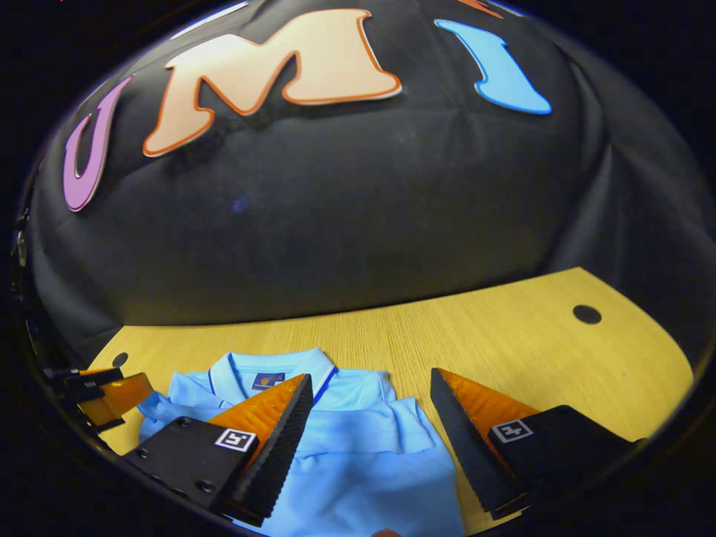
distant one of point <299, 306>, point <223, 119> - point <299, 306>
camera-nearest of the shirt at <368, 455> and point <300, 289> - the shirt at <368, 455>
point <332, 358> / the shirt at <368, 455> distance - 151 mm
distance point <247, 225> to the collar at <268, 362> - 205 mm
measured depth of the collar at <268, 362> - 274 mm
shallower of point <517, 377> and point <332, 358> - point <517, 377>
